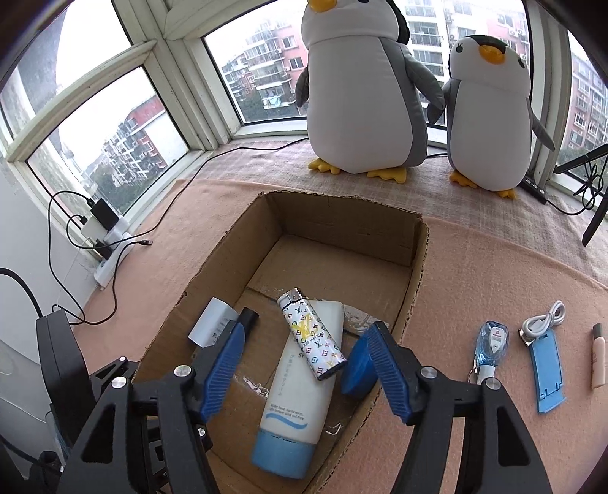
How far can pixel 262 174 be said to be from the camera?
388 millimetres

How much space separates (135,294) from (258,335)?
0.25 metres

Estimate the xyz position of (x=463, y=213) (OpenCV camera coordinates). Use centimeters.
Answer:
(19.1, -6.1, 23.2)

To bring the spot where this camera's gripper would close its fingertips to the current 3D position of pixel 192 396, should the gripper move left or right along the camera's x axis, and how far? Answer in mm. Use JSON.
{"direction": "left", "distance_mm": 40}

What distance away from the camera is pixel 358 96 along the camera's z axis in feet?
0.73

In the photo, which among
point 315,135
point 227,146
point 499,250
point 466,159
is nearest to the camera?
point 499,250

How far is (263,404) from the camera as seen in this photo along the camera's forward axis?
0.17 metres

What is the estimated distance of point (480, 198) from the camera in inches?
9.34

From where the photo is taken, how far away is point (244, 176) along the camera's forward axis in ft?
1.32

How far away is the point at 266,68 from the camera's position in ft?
1.21

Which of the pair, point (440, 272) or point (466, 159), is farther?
point (466, 159)

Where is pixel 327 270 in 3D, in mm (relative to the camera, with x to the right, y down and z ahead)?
(22, 7, 231)

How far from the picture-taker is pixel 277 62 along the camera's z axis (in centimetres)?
34.7

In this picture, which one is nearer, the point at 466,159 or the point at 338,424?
the point at 338,424

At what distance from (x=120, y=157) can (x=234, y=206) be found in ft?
1.21

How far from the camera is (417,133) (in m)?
0.24

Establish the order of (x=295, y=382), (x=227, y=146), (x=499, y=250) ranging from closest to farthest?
(x=295, y=382) < (x=499, y=250) < (x=227, y=146)

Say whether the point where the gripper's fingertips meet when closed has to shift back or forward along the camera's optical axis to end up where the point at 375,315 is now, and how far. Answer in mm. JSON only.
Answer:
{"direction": "forward", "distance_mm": 62}

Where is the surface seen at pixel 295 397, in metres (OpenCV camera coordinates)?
(-0.007, 0.091, 0.141)

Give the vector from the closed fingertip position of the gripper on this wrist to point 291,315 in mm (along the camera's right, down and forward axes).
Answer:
(-12, 5, 56)

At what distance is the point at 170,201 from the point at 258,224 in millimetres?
333

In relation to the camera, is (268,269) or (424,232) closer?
(424,232)

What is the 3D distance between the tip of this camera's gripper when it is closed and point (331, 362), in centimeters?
4.5

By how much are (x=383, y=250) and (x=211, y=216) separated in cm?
27.2

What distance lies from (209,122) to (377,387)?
2.083 feet

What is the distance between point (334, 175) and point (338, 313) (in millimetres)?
226

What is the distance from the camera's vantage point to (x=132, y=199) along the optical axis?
44.9 cm
